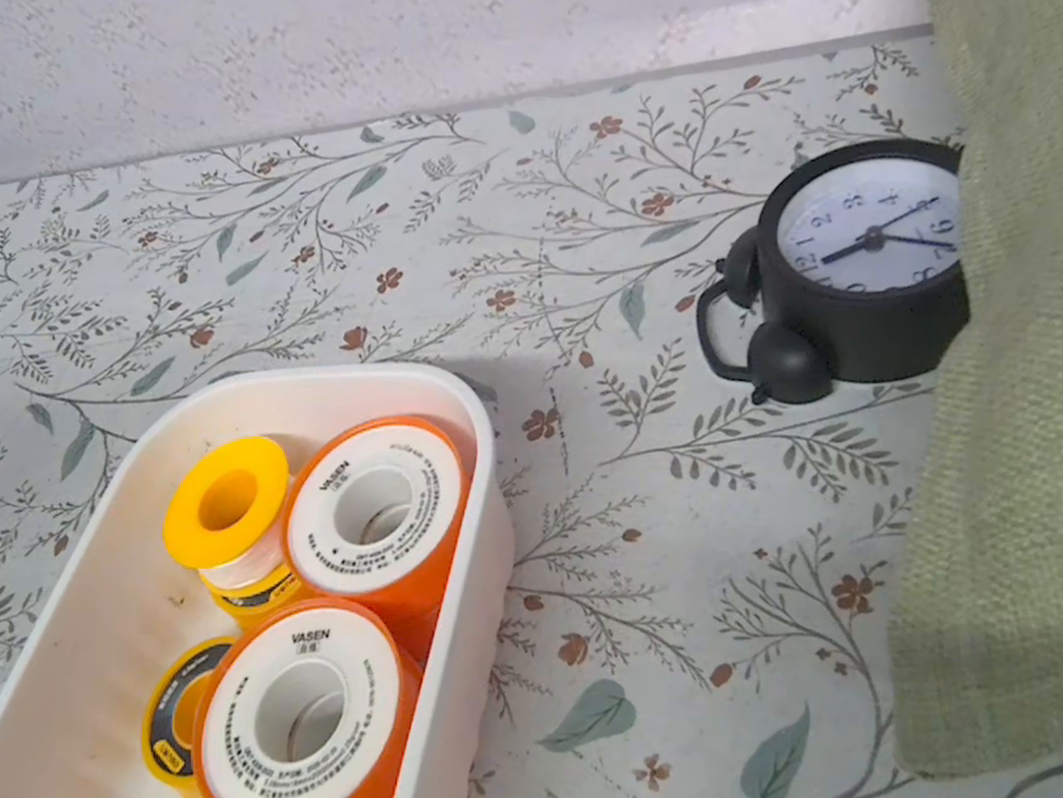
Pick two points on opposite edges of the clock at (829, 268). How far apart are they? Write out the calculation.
True size ≈ 8.9 cm
Edge pixels: (823, 154), (836, 381)
Apparent size = √((836 - 823)² + (381 - 154)²) = 227 px
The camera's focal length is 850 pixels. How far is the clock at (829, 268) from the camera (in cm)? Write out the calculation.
Distance from the camera = focal length × true size / apparent size = 850 × 8.9 / 227 = 33.3 cm
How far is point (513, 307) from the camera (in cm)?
42.2
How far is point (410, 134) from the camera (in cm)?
54.8
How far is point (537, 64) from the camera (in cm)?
55.1
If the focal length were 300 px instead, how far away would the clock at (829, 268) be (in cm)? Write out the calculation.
Distance from the camera = focal length × true size / apparent size = 300 × 8.9 / 227 = 11.8 cm
